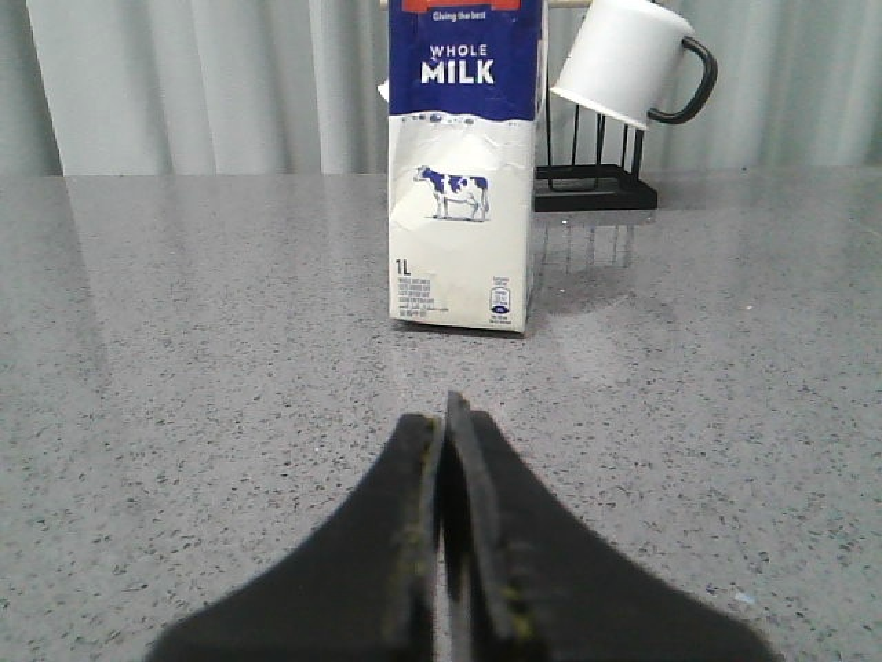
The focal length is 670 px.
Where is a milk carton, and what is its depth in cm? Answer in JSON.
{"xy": [466, 58], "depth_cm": 31.7}
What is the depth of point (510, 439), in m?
0.275
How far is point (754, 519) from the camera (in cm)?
22.9
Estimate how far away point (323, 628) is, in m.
0.058
